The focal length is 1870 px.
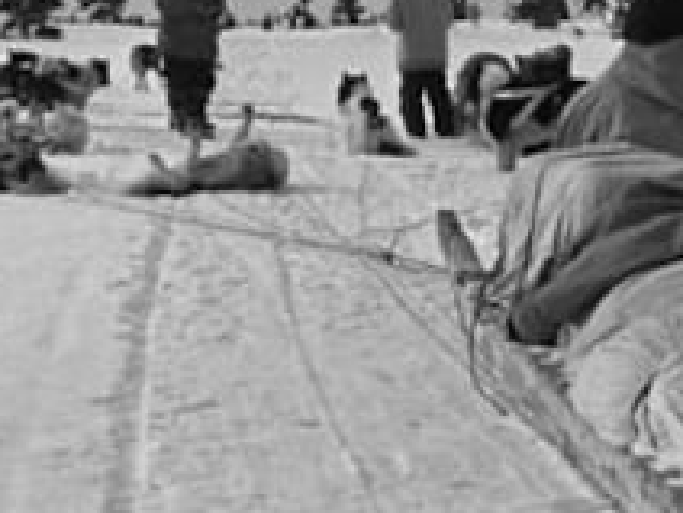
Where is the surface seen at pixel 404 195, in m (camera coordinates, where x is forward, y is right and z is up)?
(12.82, 0.43, 0.42)

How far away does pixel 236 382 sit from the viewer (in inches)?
260

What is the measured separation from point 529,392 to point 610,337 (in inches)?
20.0

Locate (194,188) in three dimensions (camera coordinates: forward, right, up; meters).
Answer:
(12.63, -0.99, 0.46)

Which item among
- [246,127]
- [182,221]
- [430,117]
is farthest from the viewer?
[430,117]

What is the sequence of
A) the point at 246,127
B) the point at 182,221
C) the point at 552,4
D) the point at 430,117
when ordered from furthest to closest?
the point at 552,4 > the point at 430,117 > the point at 246,127 > the point at 182,221

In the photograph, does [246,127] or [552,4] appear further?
[552,4]

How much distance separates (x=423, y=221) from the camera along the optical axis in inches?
451

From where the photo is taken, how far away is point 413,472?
548cm

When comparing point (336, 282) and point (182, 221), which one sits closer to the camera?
point (336, 282)

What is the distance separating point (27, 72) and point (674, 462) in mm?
14426

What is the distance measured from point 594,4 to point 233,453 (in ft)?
242

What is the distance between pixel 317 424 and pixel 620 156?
4.60 ft

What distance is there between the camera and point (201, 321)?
305 inches

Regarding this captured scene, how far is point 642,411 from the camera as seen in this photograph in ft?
16.2

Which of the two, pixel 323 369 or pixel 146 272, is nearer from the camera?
pixel 323 369

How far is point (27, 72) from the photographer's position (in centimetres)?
1827

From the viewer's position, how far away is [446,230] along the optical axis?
8.40 metres

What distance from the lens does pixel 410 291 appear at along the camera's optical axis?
28.3 ft

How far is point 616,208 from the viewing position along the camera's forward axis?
6030 mm

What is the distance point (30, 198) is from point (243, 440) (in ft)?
22.2

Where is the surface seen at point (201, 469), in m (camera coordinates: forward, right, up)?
(5.41, -0.41, -0.61)

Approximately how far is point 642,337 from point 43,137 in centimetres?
1082
